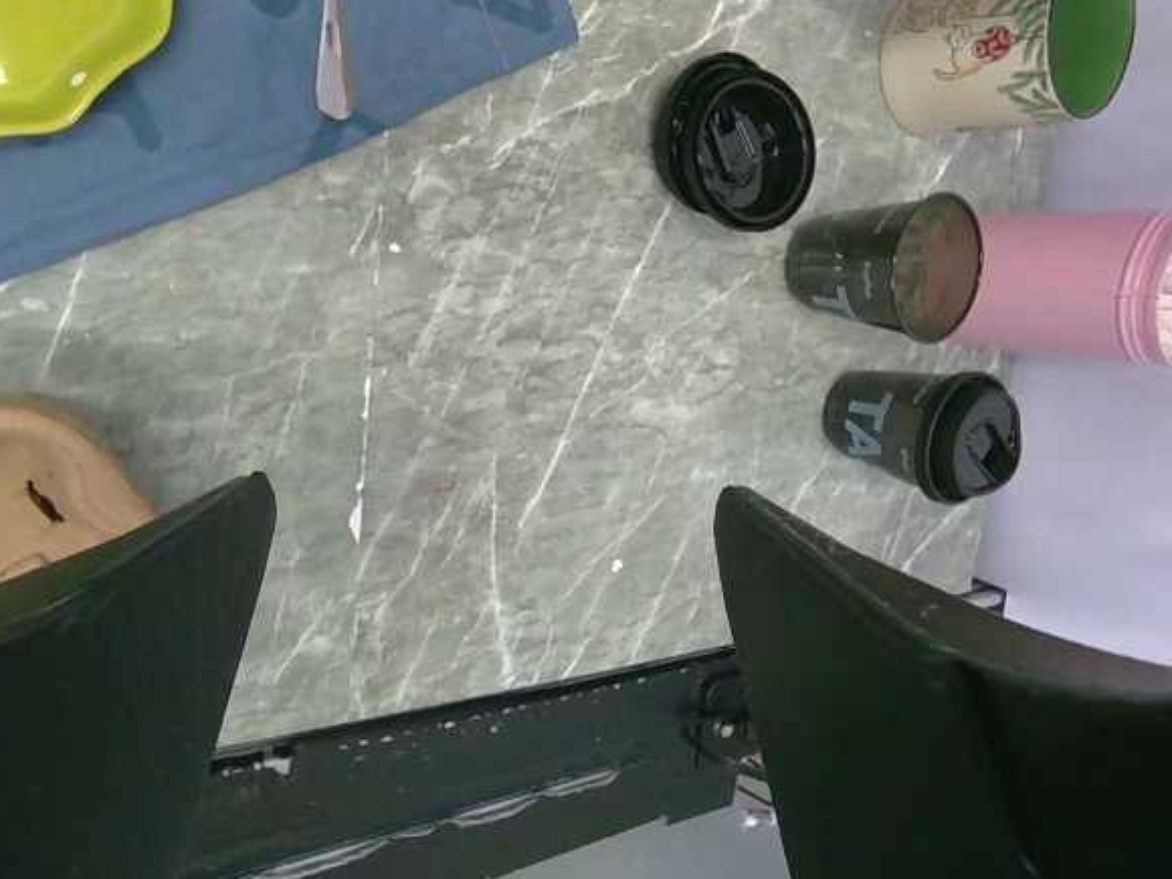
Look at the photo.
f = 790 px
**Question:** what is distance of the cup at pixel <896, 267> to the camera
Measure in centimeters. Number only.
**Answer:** 44.9

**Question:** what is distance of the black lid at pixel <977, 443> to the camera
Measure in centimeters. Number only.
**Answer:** 50.0

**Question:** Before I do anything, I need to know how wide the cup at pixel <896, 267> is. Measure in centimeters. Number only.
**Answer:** 7.0

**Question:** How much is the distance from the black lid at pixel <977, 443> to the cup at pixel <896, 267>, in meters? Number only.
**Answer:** 0.138

